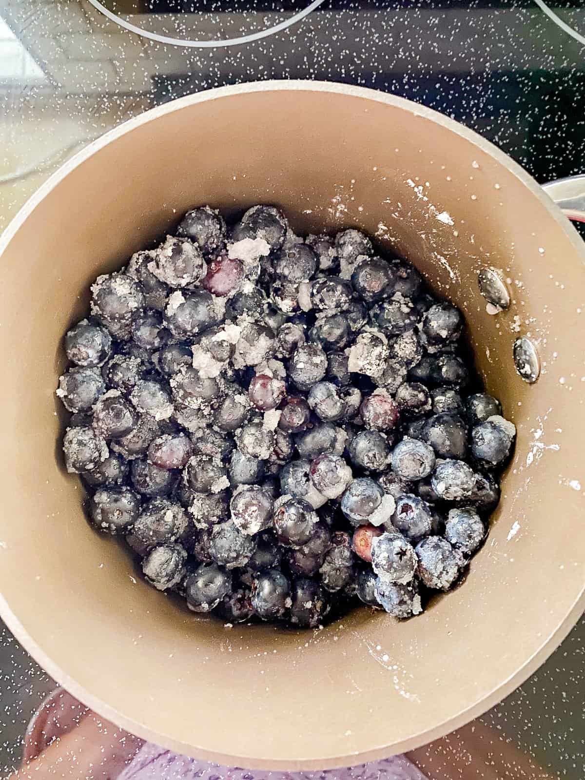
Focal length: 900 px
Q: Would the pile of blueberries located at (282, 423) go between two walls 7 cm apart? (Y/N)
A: N.
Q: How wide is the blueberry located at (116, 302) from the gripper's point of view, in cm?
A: Around 2 cm.
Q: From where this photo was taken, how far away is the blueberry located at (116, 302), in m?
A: Around 0.30 m.
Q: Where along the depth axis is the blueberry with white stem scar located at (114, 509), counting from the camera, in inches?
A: Around 12 in.
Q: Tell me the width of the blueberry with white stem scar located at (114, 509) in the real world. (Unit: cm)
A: Around 2 cm.
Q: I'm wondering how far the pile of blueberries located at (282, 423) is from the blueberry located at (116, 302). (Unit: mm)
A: Around 70 mm.
